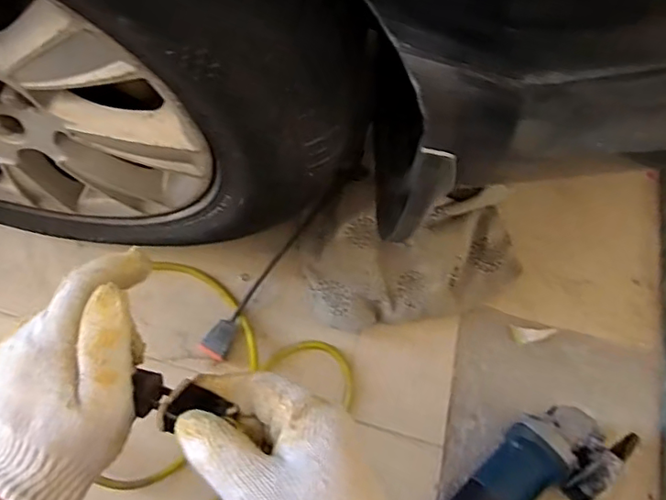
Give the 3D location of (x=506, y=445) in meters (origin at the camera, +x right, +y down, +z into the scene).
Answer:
(0.203, 0.229, 0.733)

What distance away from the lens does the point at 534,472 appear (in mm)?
710

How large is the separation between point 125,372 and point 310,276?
1.472 feet

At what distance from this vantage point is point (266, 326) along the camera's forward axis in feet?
2.502

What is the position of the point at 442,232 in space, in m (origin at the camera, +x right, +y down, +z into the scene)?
(0.144, -0.026, 0.774)

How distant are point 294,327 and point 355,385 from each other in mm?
107

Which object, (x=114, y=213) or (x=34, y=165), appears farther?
(x=114, y=213)

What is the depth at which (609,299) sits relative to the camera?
851 millimetres

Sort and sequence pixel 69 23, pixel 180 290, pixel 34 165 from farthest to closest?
pixel 180 290
pixel 34 165
pixel 69 23

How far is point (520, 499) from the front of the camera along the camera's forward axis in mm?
706

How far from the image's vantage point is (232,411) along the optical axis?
1.153 ft

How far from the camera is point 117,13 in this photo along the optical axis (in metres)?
0.264

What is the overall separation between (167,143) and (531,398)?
61.2cm

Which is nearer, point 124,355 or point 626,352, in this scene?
point 124,355

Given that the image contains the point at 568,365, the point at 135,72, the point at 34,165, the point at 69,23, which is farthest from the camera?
the point at 568,365

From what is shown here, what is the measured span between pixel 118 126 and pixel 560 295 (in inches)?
26.33

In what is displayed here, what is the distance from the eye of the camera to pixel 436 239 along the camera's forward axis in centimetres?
76.6

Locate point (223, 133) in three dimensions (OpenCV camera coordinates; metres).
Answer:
(-0.077, -0.082, 0.382)

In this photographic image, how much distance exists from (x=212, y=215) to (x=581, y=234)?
0.584 metres

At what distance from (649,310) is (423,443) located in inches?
14.75

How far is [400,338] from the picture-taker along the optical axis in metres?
0.767

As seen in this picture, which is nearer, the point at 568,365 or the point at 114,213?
the point at 114,213

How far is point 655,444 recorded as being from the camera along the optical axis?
804 millimetres
